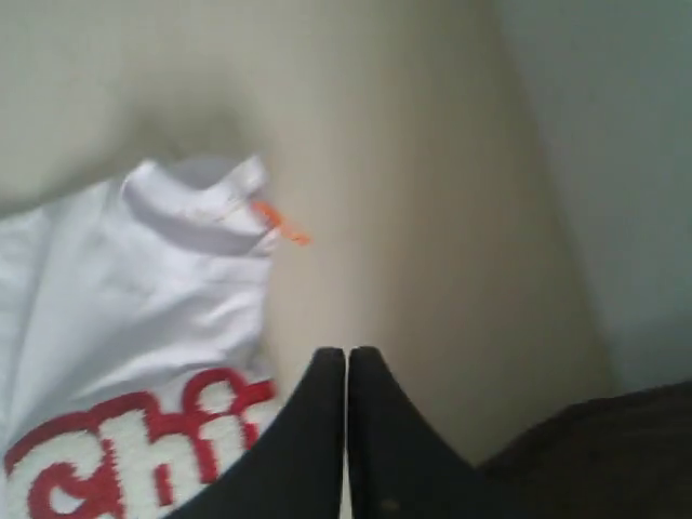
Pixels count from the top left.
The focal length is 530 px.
1. what is distance between the point at (483,243) and the point at (28,243)
A) 35.7 cm
B) 9.3 cm
C) 18.2 cm
A)
2. What's the depth to the point at (483,243)?
A) 22.8 cm
B) 102.5 cm
C) 48.3 cm
C)
3. Is the point at (28,243) farther from the camera than the point at (265,130), or is it the other way around?
A) the point at (28,243)
B) the point at (265,130)
B)
4. Depth ordering question: the point at (18,217) in front of the point at (666,67) relative to the camera?
A) No
B) Yes
B)
5. Determine whether the point at (164,429) is positioned at a distance of less than 20 cm from the camera.
A) Yes
B) No
B)
6. Could you tell me how far apart the point at (666,67) and the point at (265,130) really are?
A) 33.0 cm
B) 20.6 cm
A)
